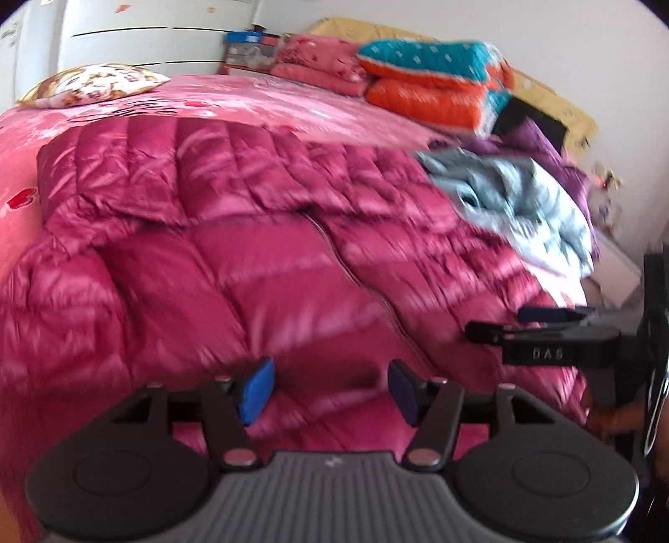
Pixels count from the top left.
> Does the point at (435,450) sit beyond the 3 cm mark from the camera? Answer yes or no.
Yes.
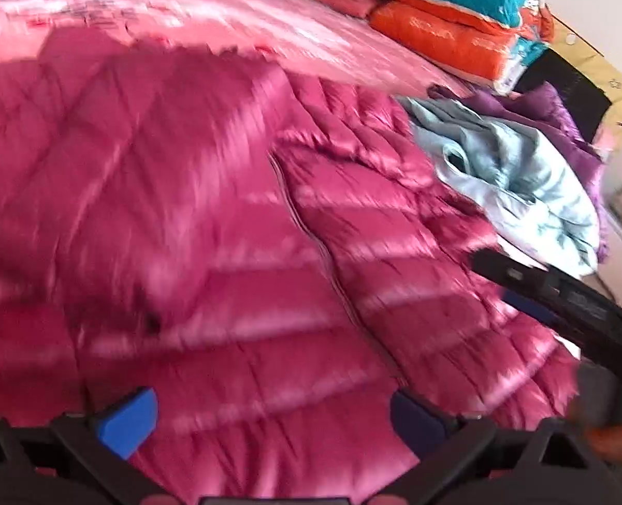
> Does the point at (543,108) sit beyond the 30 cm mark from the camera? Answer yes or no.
Yes.
